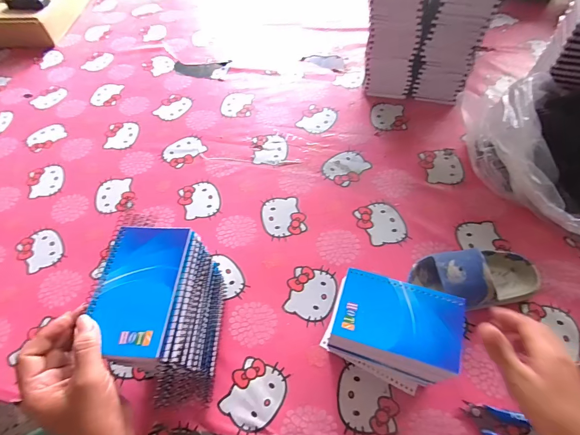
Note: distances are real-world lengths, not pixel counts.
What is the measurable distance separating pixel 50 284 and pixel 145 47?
65.7cm

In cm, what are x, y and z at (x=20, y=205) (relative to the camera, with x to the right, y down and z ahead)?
(-50.3, -2.3, 62.3)

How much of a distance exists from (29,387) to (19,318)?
0.306 m

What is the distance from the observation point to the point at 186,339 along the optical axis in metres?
0.358

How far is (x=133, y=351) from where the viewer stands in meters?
0.297

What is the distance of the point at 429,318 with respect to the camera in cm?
36.1

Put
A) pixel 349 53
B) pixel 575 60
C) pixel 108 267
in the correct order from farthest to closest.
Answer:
1. pixel 349 53
2. pixel 575 60
3. pixel 108 267

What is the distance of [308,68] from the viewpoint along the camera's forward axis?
0.785 m

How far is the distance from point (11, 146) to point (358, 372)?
828 mm

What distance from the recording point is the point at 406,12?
0.567 m

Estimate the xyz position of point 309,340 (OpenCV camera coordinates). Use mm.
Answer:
(27, 170, 463)

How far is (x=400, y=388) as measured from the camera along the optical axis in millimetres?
422

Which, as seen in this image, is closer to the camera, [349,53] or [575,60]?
[575,60]

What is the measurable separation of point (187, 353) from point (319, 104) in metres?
0.557

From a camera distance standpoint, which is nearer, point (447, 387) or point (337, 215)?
point (447, 387)

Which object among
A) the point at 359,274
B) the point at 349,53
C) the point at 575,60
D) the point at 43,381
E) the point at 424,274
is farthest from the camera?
the point at 349,53

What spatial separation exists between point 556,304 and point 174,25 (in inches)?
41.53

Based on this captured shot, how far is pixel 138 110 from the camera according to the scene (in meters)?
0.747

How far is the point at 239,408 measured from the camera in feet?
1.385

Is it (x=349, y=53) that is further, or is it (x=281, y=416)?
(x=349, y=53)

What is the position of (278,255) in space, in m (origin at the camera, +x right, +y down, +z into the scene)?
(-0.018, 0.061, 0.535)

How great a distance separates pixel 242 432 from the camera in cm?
40.8

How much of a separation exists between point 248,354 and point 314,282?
138 millimetres
